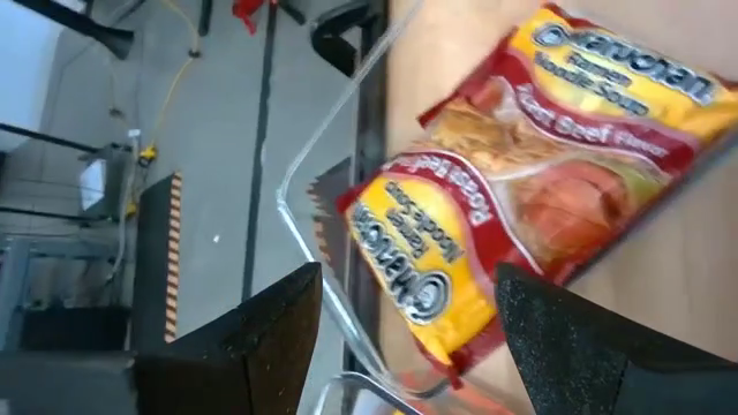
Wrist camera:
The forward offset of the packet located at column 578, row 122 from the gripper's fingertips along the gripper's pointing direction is 10.1 centimeters.
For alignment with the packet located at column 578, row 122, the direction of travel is right.
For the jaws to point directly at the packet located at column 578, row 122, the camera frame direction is up.
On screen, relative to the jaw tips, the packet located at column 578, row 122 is higher.
